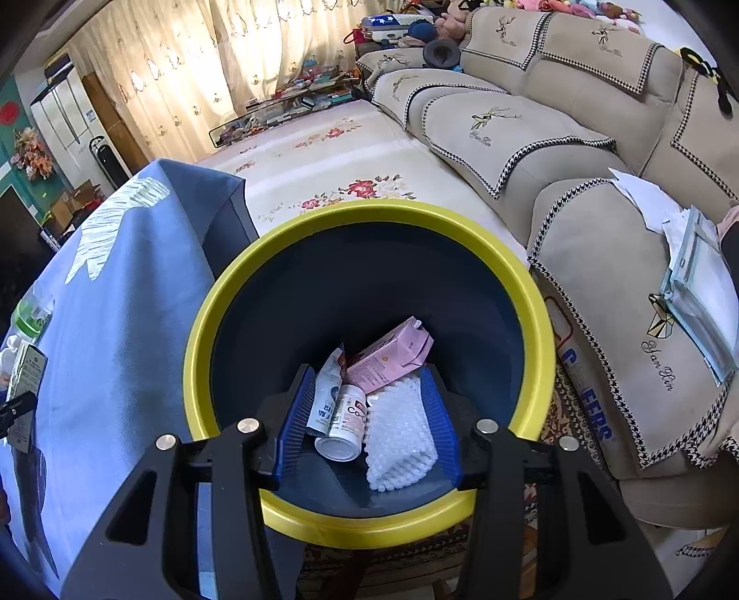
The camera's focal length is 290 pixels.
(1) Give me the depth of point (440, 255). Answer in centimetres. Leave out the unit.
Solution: 21.2
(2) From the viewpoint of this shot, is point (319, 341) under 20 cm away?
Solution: Nope
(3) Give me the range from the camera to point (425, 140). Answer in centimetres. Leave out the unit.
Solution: 107.7
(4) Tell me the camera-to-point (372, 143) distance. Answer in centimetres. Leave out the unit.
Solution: 127.4
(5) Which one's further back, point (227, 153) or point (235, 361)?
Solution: point (227, 153)
